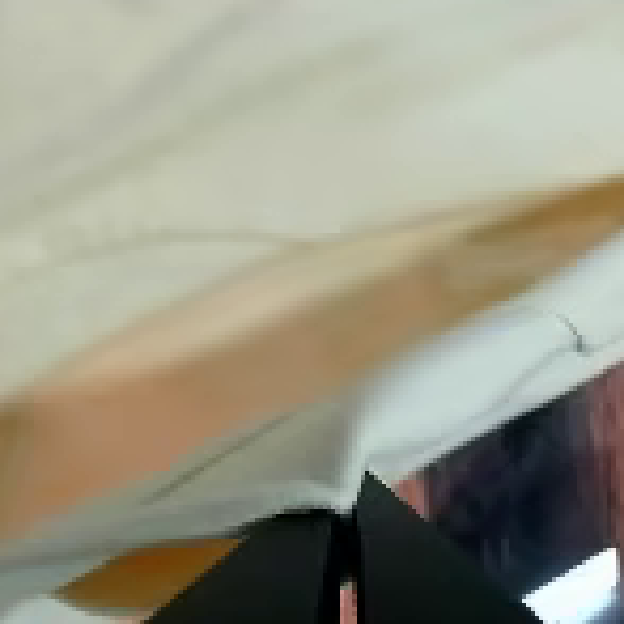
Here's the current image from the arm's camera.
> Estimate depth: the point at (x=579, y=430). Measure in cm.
51.2 centimeters.
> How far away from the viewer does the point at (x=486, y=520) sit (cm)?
46.8 centimeters.
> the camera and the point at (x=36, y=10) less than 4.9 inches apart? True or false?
False.
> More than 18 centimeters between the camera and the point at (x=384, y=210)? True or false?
True.
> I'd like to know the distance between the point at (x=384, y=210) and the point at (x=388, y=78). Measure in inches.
1.9 inches.
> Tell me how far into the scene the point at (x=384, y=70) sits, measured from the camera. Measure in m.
0.378 meters.
